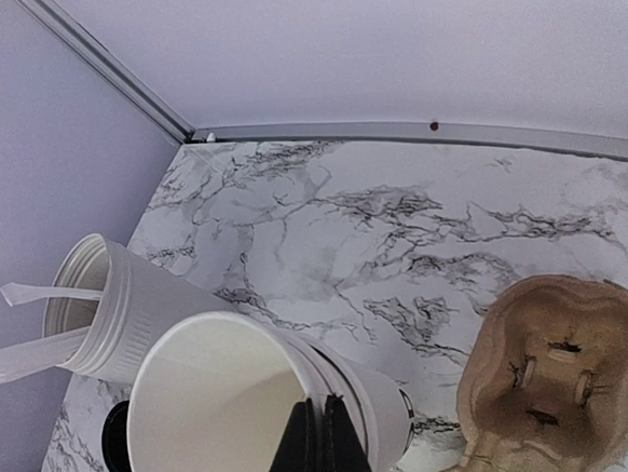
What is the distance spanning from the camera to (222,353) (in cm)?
14.9

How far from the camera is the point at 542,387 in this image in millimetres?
186

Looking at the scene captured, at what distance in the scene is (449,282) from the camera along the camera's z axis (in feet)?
0.868

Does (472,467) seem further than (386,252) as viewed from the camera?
No

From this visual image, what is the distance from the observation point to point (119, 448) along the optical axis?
32.2 cm

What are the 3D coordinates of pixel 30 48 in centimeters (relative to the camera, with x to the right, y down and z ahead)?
(-41.3, -27.0, 38.3)

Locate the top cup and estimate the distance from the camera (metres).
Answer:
[221, 404], 0.155 metres

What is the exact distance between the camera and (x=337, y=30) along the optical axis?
0.295 meters

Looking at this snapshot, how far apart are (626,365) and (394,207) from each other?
0.223 metres

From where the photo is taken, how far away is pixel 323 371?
11.0 centimetres

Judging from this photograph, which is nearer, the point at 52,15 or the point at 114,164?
the point at 52,15

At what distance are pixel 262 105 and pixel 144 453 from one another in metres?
0.427

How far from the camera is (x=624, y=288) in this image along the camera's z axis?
152 millimetres

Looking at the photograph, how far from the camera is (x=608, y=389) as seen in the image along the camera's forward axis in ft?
0.474

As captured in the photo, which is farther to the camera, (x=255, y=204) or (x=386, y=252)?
(x=255, y=204)

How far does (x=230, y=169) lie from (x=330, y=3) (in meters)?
0.256

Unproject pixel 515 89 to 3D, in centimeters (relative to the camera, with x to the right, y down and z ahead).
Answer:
(17.0, -12.3, 26.6)

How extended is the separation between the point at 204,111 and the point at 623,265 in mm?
558
